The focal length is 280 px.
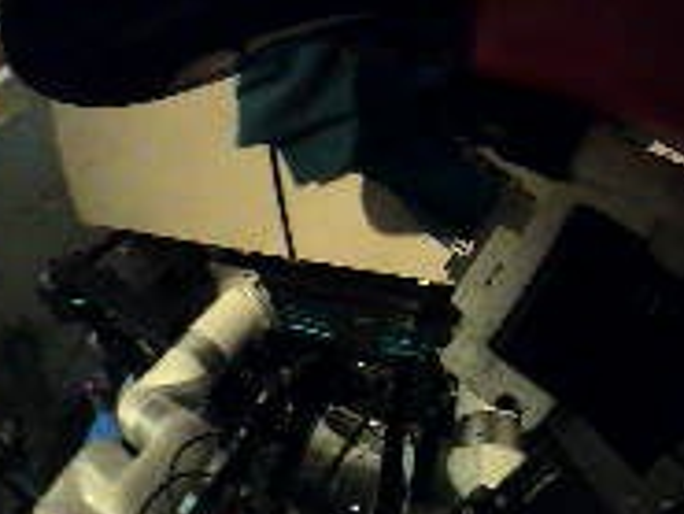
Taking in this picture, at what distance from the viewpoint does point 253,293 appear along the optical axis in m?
0.51

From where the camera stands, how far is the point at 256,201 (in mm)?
360

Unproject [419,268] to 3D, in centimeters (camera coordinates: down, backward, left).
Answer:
(1.2, -29.9, -8.4)

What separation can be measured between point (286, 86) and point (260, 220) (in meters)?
0.20

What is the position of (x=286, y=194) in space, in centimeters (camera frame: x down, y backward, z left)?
(-7.3, -33.1, 6.6)

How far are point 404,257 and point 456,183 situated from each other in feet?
0.39

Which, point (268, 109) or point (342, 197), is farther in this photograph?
point (342, 197)

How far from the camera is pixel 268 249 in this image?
1.263 feet

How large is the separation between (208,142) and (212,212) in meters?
0.11

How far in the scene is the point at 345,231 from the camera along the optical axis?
320 mm

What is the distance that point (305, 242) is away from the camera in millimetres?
354

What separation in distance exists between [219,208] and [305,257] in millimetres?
154

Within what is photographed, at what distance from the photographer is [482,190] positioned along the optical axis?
0.636 feet

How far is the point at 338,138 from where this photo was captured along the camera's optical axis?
22.5 centimetres

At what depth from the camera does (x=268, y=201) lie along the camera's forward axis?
34.9 centimetres

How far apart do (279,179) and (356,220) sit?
0.10m

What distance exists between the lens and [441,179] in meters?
0.20

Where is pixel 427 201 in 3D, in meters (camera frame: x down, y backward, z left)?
(-0.046, -0.219, -0.068)

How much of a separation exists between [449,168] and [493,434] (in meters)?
0.29
